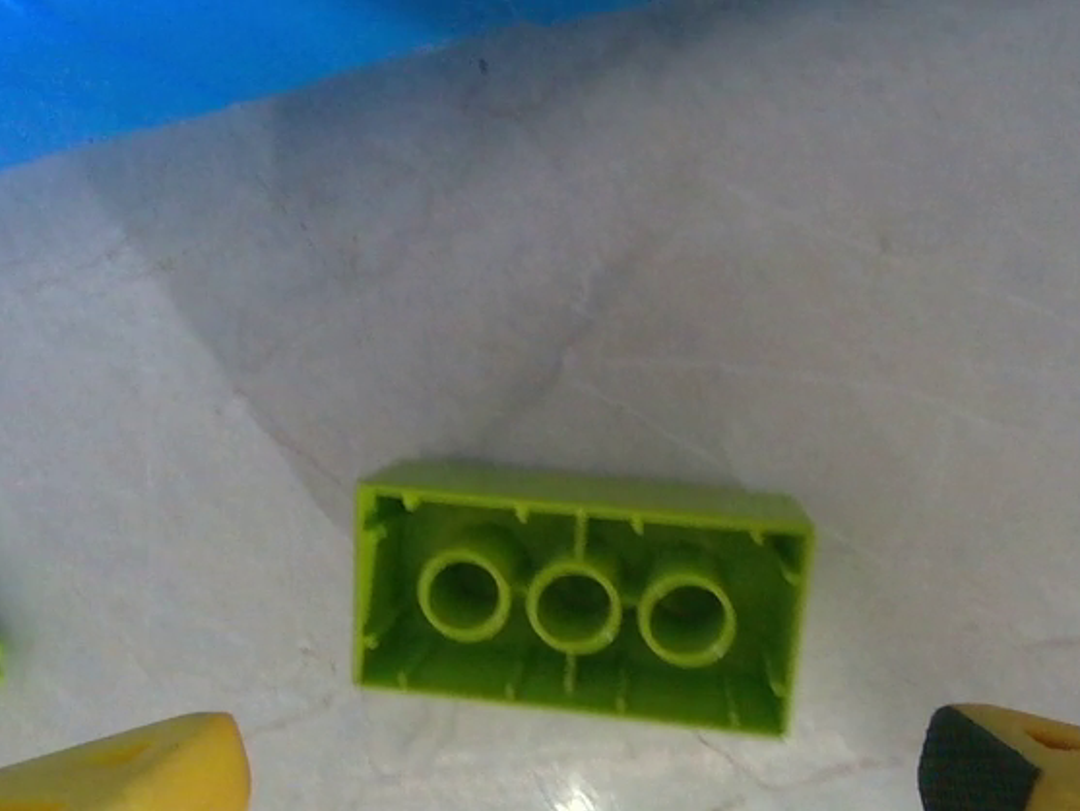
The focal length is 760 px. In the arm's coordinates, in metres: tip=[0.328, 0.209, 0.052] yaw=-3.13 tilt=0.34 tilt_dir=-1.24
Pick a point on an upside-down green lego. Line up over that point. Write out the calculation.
Upside-down green lego: at (582, 600)
Where the gripper would land: (597, 689)
Gap right in the image ≈ -0.003 m
Gap up in the image ≈ 0.011 m
Image right, in the arm's axes = (cos(yaw), sin(yaw)) = (cos(-3.13), sin(-3.13)) = (-1.000, -0.012)
Image up, in the arm's axes = (-sin(yaw), cos(yaw)) = (0.012, -1.000)
Move = gap right * image right + gap up * image up = -0.003 * (-1.000, -0.012) + 0.011 * (0.012, -1.000) = (0.003, -0.011) m
Target = tip + move = (0.328, 0.209) + (0.003, -0.011) = (0.331, 0.198) m
Length of the move = sqrt(0.003^2 + (-0.011)^2) = 0.011 m
Lined up to begin with (within 0.02 m)? 0.011 < 0.02, so yes
